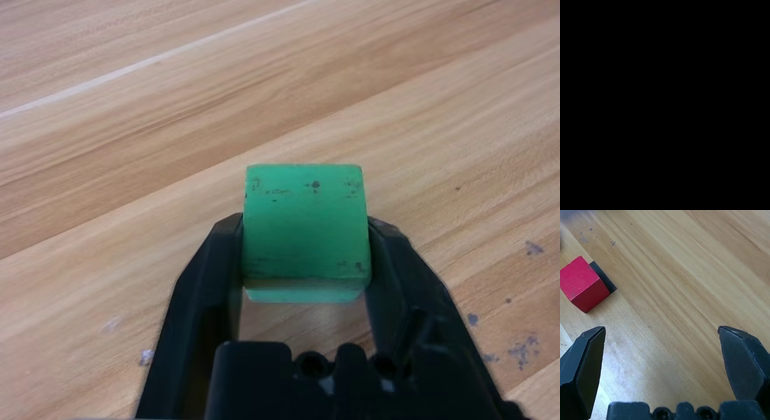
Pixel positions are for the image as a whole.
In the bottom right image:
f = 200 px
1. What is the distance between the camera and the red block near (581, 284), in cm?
21.0 centimeters
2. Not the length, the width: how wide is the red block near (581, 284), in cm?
5.4 centimeters
